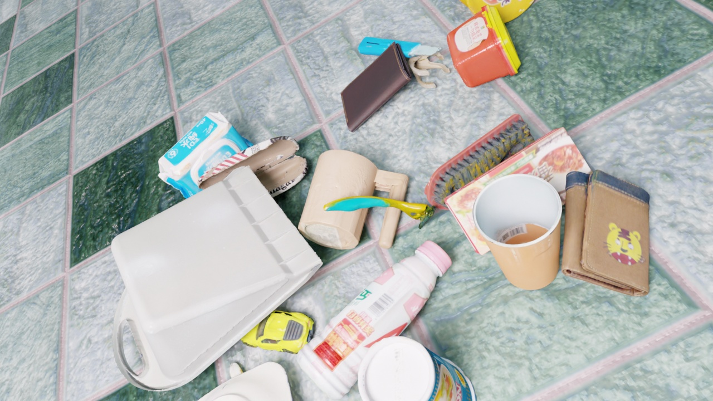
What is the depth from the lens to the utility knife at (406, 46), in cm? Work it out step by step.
Edges: (359, 44), (437, 52)
Physical size parallel to the image plane ≈ 12.2 cm
Size in pixels = √((437 − 359)² + (52 − 44)²) = 78 px
Focal length ≈ 510 px
Distance = focal length × physical size ÷ size in pixels = 510 × 12.2 ÷ 78 = 79.8 cm
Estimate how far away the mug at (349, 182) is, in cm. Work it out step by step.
Edges: (363, 156), (335, 249)
Physical size parallel to the image plane ≈ 12.5 cm
Size in pixels = √((363 − 335)² + (249 − 156)²) = 97 px
Distance = focal length × physical size ÷ size in pixels = 510 × 12.5 ÷ 97 = 65.7 cm
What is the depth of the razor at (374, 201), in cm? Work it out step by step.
Edges: (332, 201), (429, 218)
Physical size parallel to the image plane ≈ 11.8 cm
Size in pixels = √((429 − 332)² + (218 − 201)²) = 98 px
Distance = focal length × physical size ÷ size in pixels = 510 × 11.8 ÷ 98 = 61.4 cm
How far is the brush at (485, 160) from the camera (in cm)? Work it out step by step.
Edges: (427, 199), (526, 123)
Physical size parallel to the image plane ≈ 15.2 cm
Size in pixels = √((526 − 427)² + (199 − 123)²) = 125 px
Distance = focal length × physical size ÷ size in pixels = 510 × 15.2 ÷ 125 = 62.0 cm
